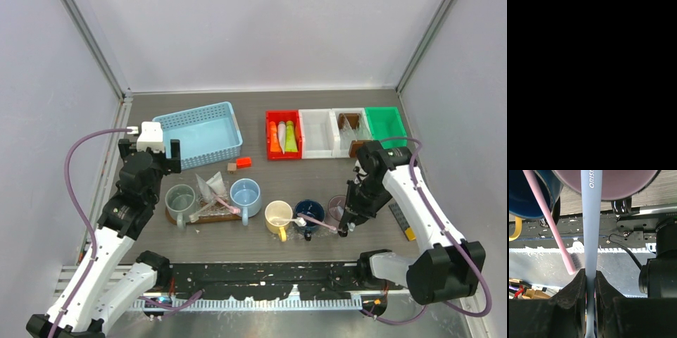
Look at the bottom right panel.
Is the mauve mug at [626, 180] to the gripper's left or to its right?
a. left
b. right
b
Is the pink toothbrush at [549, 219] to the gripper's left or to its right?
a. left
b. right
a
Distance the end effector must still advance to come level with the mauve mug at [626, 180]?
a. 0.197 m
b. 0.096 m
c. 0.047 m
c
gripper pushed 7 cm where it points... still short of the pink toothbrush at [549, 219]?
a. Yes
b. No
b
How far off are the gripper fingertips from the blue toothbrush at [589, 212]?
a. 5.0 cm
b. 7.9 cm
b
